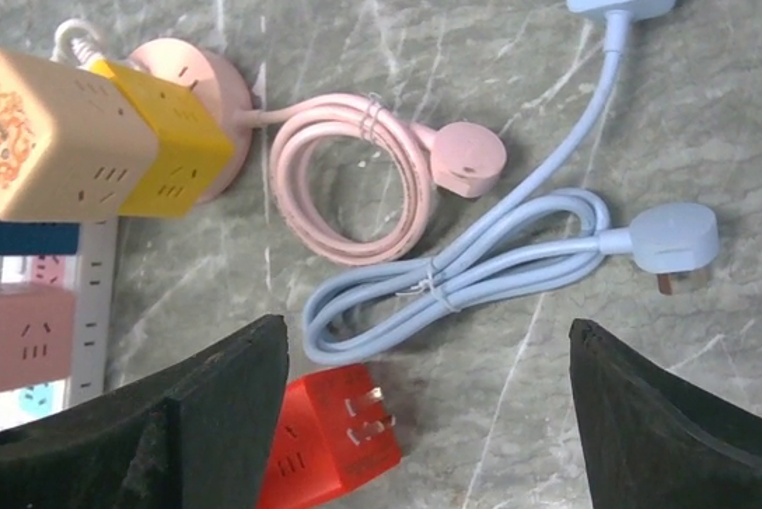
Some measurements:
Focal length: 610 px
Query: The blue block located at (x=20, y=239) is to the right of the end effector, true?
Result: no
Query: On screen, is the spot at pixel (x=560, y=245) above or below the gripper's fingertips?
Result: above
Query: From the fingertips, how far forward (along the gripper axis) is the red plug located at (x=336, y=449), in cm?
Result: ~3.4 centimeters
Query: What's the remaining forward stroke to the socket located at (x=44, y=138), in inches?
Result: ~4.3 inches
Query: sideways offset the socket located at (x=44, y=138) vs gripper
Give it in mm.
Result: left by 158 millimeters
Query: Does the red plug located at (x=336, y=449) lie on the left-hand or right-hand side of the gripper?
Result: left
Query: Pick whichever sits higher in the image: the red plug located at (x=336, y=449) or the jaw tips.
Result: the jaw tips
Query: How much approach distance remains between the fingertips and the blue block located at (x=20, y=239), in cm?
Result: ~15.8 centimeters
